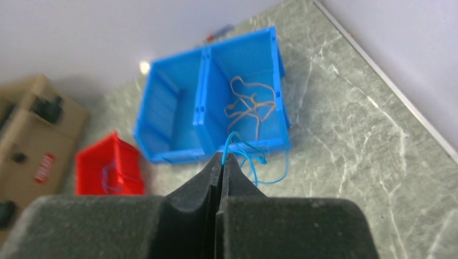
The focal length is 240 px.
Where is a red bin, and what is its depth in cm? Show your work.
Pixel: (108, 176)
Edge pixels: (76, 163), (137, 163)
Apparent size = 137 - 76 = 61 px
True size ≈ 13.8 cm
Depth = focal length · true size / apparent size = 240 · 13.8 / 61 = 54.3 cm
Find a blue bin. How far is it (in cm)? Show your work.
Pixel: (166, 136)
Edge pixels: (167, 58), (171, 163)
Apparent size = √((171 - 167)² + (163 - 58)²) = 105 px
True size ≈ 24.6 cm
Depth = focal length · true size / apparent size = 240 · 24.6 / 105 = 56.2 cm
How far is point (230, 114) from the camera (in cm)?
53.6
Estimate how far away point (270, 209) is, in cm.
3.2
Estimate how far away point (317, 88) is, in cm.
50.0
